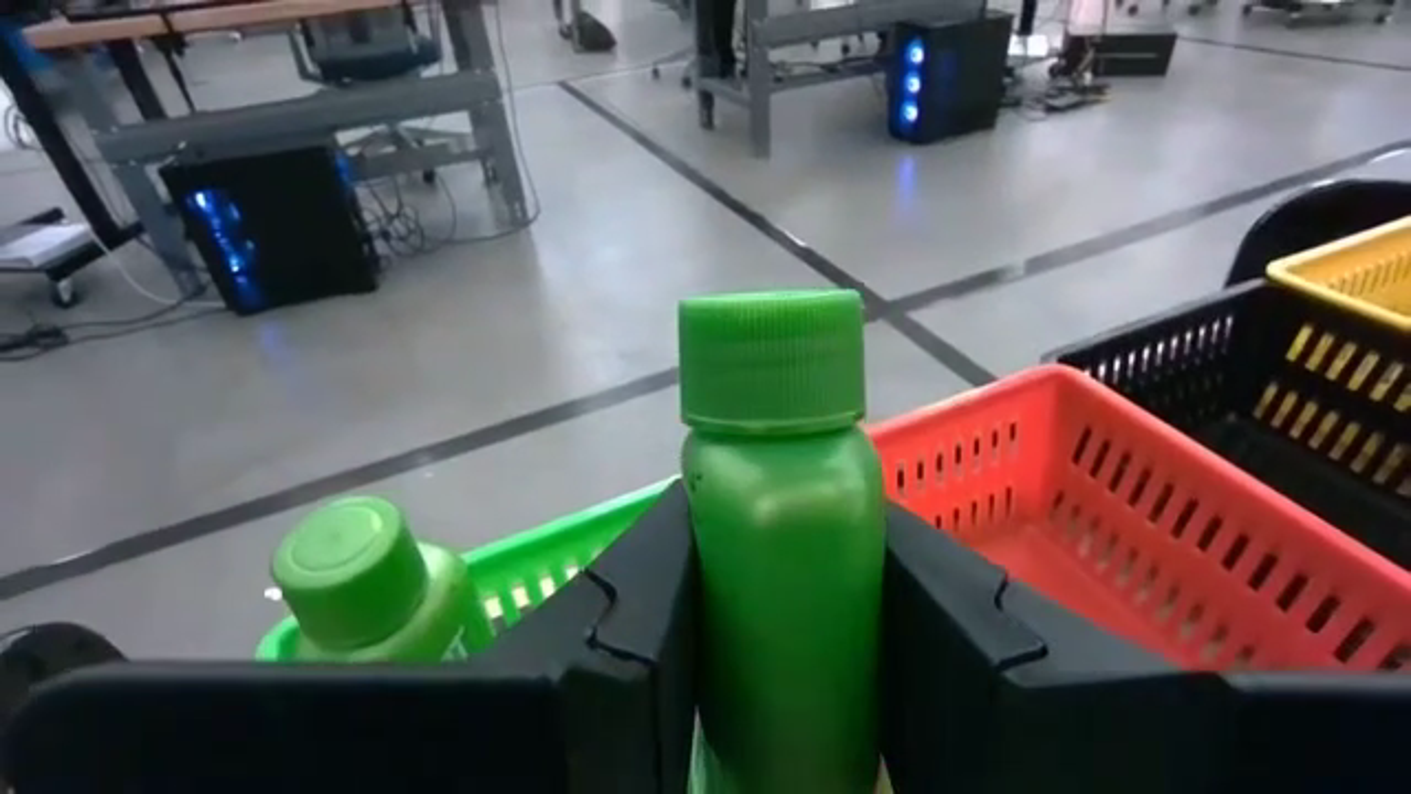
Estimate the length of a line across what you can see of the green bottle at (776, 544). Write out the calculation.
Real span ≈ 2.0 cm
Edges: (699, 550), (882, 537)
Apparent span = sqrt((882 - 699)^2 + (550 - 537)^2) = 183 px
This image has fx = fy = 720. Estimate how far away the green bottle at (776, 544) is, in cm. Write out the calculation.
Distance = focal length * real span / apparent span = 720 * 2.0 / 183 = 7.9 cm
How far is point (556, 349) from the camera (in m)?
2.01
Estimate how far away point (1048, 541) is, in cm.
23.1
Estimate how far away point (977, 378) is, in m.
1.77
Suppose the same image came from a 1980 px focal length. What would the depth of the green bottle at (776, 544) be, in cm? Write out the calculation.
Distance = focal length * real span / apparent span = 1980 * 2.0 / 183 = 21.6 cm
